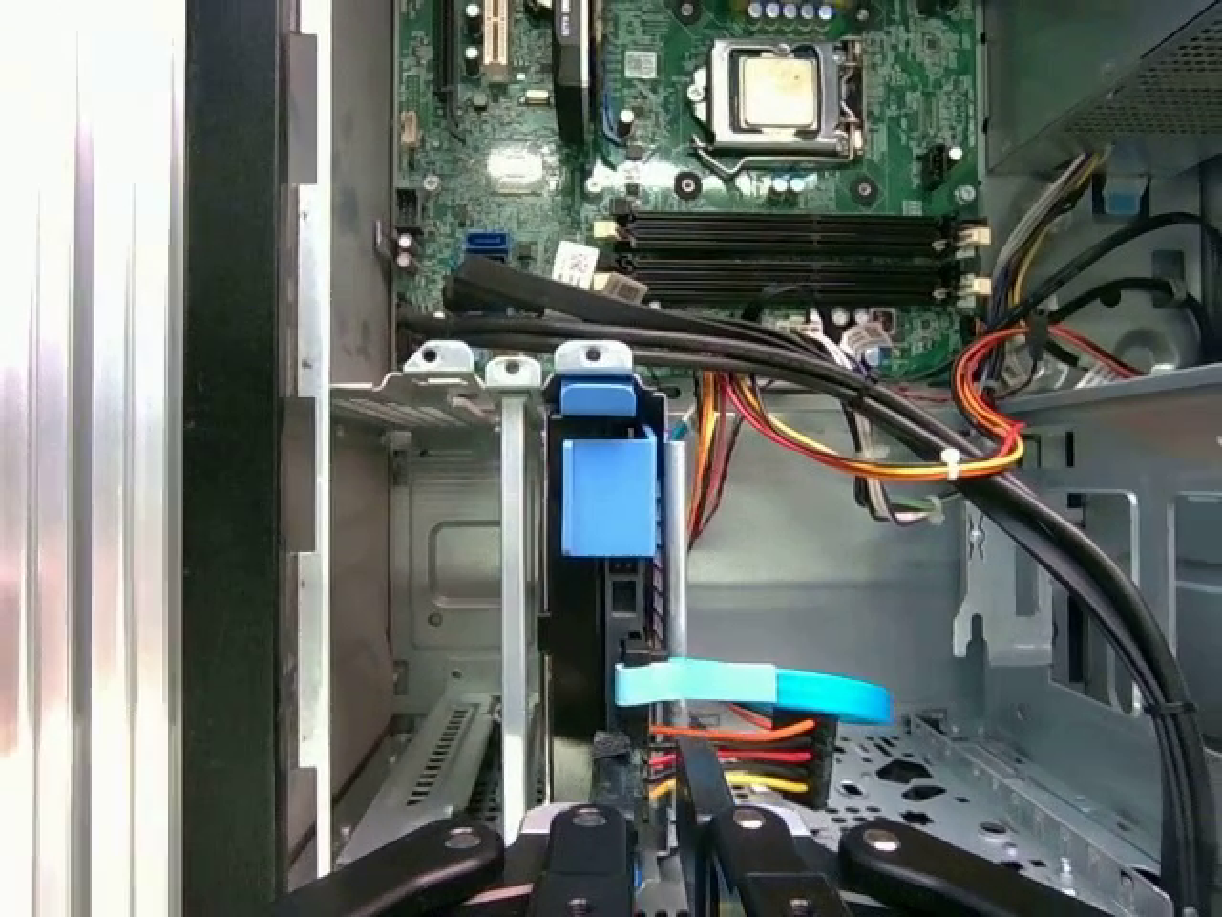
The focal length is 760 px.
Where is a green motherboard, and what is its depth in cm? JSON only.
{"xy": [485, 163], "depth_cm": 30.9}
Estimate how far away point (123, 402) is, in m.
0.316
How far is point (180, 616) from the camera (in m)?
0.147
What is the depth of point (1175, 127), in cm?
28.7
